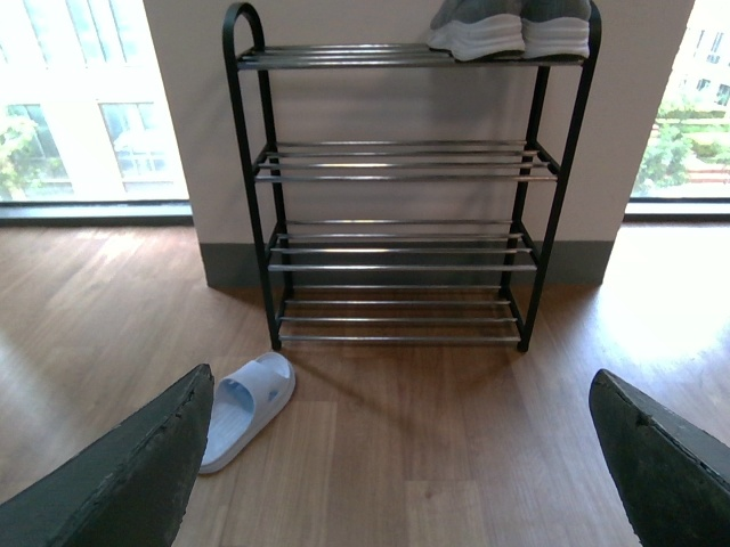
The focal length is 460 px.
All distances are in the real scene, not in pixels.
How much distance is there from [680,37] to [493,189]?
1.270ft

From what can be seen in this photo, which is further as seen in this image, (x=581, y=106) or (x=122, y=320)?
(x=122, y=320)

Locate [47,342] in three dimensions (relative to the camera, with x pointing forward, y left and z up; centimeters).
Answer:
(91.3, 64.6, -12.9)

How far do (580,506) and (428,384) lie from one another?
0.29 m

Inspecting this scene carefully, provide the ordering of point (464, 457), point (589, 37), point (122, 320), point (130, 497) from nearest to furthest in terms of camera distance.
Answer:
1. point (130, 497)
2. point (589, 37)
3. point (464, 457)
4. point (122, 320)

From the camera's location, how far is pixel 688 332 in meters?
0.91

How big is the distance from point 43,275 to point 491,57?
1152 millimetres

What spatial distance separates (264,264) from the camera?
791 millimetres

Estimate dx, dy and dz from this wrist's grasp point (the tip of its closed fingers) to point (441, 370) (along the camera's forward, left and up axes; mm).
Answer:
(730, -132, -146)

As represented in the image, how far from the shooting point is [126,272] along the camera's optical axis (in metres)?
1.14

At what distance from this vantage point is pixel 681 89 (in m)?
1.18

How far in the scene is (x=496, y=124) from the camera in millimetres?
822

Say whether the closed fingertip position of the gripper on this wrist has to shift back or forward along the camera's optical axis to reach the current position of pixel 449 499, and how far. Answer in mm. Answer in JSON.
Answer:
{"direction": "forward", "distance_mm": 531}

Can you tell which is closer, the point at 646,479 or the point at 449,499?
the point at 646,479

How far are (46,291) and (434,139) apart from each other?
959 millimetres

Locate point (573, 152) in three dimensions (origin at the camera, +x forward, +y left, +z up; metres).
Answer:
(0.621, -0.286, 0.175)

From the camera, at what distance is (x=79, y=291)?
1069mm

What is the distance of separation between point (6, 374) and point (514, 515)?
35.77 inches

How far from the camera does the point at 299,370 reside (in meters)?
0.83

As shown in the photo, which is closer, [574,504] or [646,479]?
[646,479]

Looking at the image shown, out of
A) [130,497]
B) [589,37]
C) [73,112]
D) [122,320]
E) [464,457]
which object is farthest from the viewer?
[73,112]

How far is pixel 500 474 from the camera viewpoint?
0.66 metres

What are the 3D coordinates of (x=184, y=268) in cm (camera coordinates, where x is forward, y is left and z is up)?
(115.2, 46.1, 2.7)

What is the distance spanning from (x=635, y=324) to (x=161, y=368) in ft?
3.11

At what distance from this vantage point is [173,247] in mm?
1235

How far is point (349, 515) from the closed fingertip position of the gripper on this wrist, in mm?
598

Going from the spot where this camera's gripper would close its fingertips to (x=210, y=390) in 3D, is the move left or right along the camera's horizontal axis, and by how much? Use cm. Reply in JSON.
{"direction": "left", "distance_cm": 4.0}
